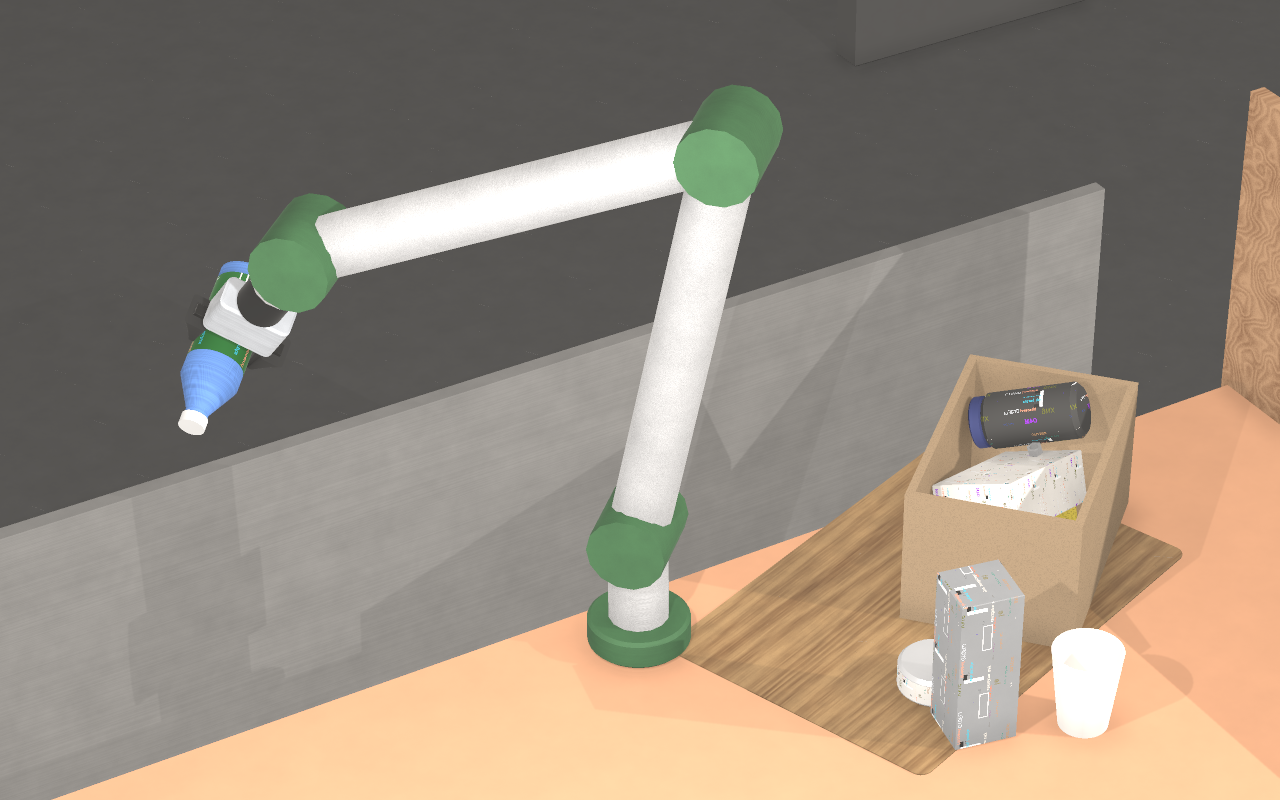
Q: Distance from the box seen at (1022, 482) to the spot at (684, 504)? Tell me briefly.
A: Looks like 0.38 m.
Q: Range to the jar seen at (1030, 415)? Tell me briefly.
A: Close to 3.86 m.
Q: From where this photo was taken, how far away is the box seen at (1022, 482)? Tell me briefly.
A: Somewhere near 3.76 m.
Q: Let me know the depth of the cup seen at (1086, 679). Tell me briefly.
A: Close to 3.57 m.
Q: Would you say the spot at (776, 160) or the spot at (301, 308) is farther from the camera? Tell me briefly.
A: The spot at (776, 160) is further away.
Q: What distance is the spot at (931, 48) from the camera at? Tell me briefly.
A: Roughly 6.68 m from the viewpoint.
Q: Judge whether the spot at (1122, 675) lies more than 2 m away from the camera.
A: yes
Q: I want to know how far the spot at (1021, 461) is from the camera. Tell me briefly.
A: 3.86 m from the camera.
